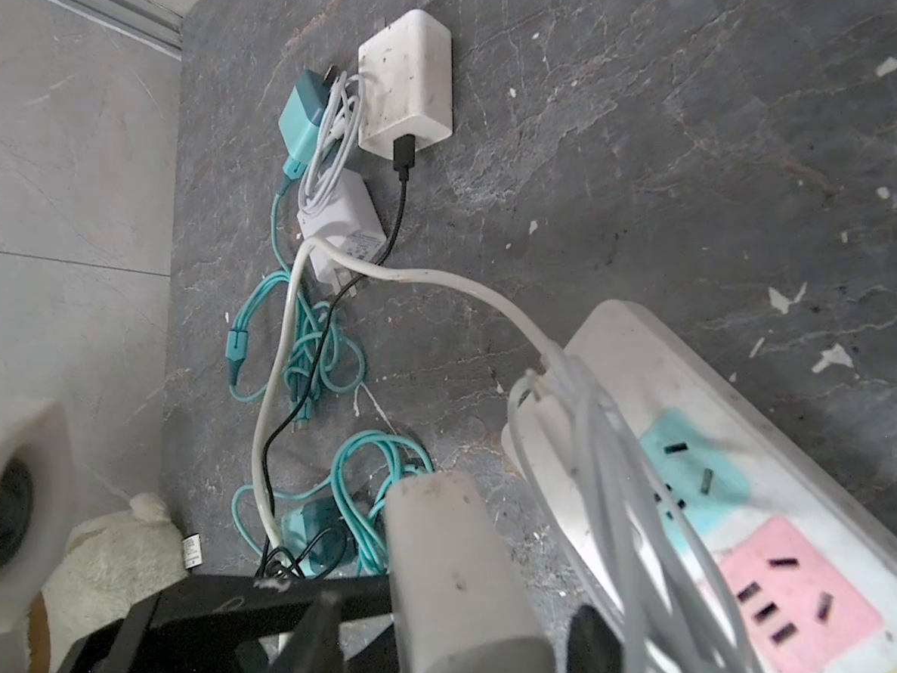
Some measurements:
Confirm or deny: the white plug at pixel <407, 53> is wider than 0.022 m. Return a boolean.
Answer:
true
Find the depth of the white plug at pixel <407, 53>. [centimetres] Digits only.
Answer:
27.4
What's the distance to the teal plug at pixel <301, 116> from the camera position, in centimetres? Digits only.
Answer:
35.0
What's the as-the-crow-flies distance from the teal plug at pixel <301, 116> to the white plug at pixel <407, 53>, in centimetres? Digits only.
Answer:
11.0
